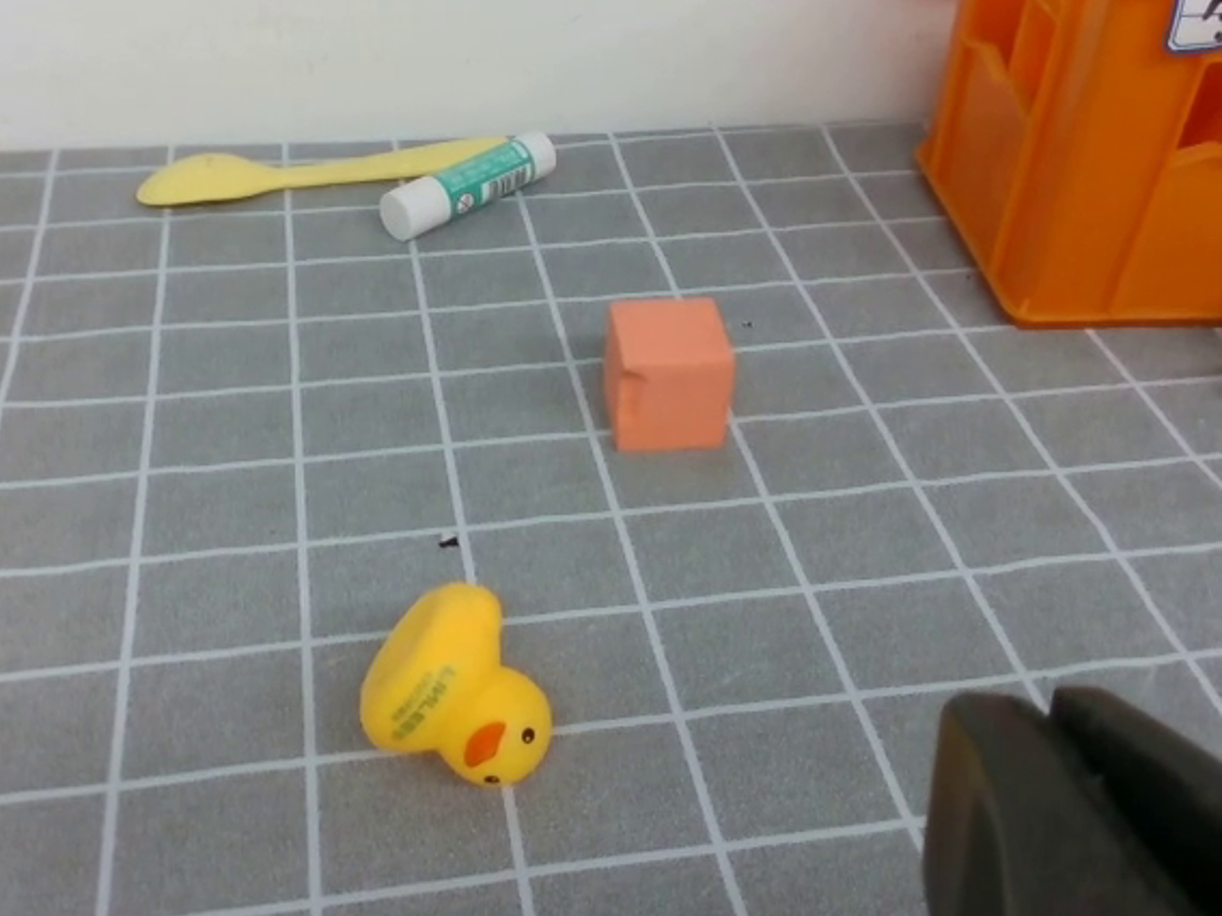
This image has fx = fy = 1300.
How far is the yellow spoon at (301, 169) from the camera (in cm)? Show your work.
Physical size ≈ 14.5 cm
Edge pixels: (142, 184), (479, 153)
Apparent size = √((479 − 142)² + (184 − 153)²) = 338 px
Distance from the camera = focal length × physical size / apparent size = 1300 × 14.5 / 338 = 55.8 cm
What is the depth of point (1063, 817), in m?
0.088
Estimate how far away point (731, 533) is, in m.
0.410
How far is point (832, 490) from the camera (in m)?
0.425
